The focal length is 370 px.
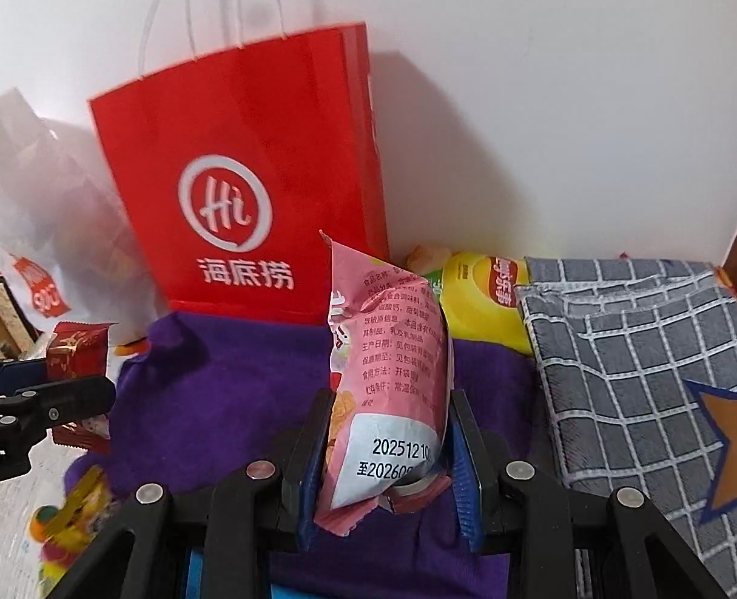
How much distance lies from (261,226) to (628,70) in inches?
13.97

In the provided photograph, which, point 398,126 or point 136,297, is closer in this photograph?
point 398,126

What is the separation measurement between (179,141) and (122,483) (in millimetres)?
268

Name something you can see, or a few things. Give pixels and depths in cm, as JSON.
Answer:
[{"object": "purple cloth", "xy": [238, 408], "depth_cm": 30.5}, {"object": "pink snack bag", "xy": [389, 365], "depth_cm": 9.5}, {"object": "red paper bag", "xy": [242, 182], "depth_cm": 25.1}]

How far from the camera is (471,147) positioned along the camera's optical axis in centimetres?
32.0

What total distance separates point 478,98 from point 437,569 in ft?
1.195

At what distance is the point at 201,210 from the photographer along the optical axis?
27.4cm

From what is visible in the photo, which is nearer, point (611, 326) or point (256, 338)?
point (611, 326)

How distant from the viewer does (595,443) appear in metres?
0.197

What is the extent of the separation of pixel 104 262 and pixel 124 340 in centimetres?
10.2

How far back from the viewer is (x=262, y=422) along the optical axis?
292mm

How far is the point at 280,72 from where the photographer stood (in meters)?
0.191

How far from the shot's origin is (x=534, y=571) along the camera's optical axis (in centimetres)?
4.3

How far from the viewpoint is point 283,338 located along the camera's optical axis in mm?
334

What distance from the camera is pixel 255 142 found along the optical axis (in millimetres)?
227

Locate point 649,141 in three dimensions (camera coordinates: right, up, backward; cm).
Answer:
(27.8, 16.1, -27.1)

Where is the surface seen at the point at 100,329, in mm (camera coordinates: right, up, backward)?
(-133, -14, -150)

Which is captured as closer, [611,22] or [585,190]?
[611,22]
